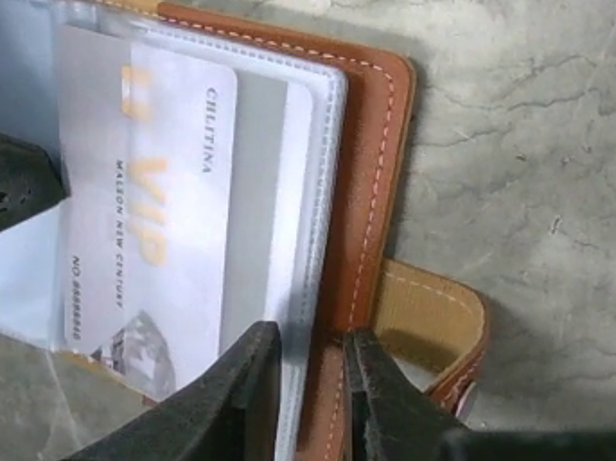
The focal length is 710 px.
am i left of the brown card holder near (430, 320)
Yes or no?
yes
